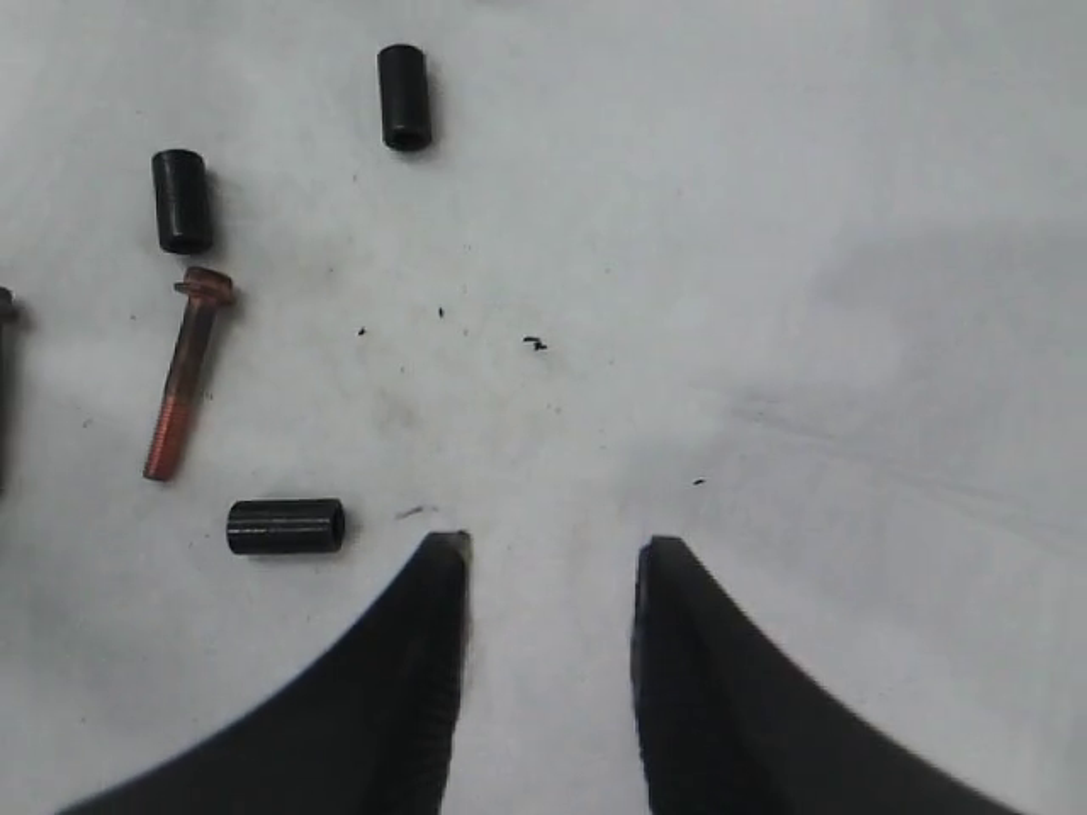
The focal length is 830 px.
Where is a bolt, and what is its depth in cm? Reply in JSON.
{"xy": [209, 289], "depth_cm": 29.6}
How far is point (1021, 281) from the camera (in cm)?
29.5
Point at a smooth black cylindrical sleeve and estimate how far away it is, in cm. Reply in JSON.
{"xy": [262, 527], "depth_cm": 27.6}
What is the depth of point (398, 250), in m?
0.307
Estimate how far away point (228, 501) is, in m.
0.293
